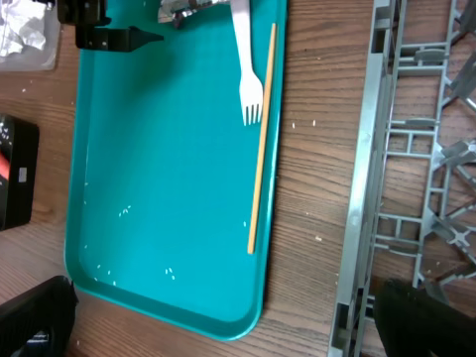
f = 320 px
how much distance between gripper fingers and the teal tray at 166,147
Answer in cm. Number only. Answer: 31.7
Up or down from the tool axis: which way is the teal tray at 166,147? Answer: down
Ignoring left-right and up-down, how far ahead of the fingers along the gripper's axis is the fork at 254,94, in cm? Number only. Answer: 26.9
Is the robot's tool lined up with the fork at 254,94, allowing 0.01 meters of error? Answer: No.
